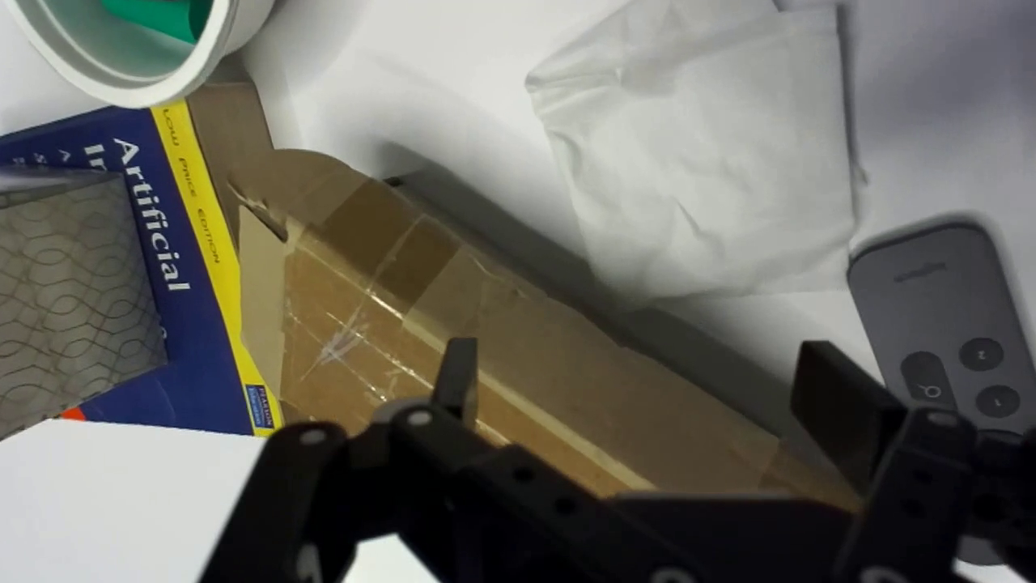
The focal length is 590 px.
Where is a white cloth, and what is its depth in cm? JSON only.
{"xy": [689, 106], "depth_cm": 22.6}
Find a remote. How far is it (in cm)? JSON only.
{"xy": [929, 290], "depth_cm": 21.5}
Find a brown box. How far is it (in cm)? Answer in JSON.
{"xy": [368, 284], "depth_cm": 22.1}
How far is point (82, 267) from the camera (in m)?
0.293
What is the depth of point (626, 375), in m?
0.218
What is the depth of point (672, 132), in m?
0.232
